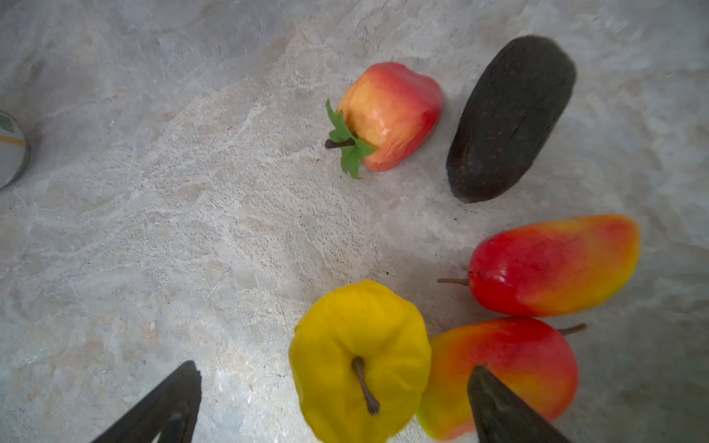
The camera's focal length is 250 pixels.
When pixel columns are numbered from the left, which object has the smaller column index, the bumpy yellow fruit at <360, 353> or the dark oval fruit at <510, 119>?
the bumpy yellow fruit
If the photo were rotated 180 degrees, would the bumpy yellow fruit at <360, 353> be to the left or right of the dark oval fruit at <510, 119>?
right
